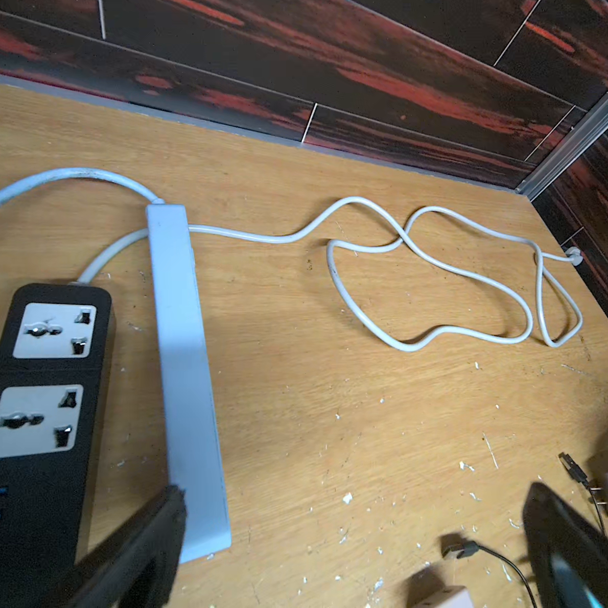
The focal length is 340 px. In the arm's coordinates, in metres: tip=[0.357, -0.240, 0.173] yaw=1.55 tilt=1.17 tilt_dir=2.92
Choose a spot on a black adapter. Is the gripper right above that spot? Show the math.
Black adapter: at (13, 540)
Where the gripper would land: (233, 549)
Gap right in the picture ≈ -0.103 m
Gap up in the picture ≈ -0.001 m
Picture right, in the arm's axes = (cos(yaw), sin(yaw)) = (cos(1.55), sin(1.55)) = (0.021, 1.000)
Picture up, in the arm's axes = (-sin(yaw), cos(yaw)) = (-1.000, 0.021)
Move = gap right * picture right + gap up * picture up = -0.103 * (0.021, 1.000) + (-0.001) * (-1.000, 0.021) = (-0.001, -0.103) m
New position = tip + move = (0.357, -0.240) + (-0.001, -0.103) = (0.356, -0.343) m
Distance to move = sqrt((-0.001)^2 + (-0.103)^2) = 0.103 m
Lined up (within 0.02 m)? 0.103 >= 0.02, so no
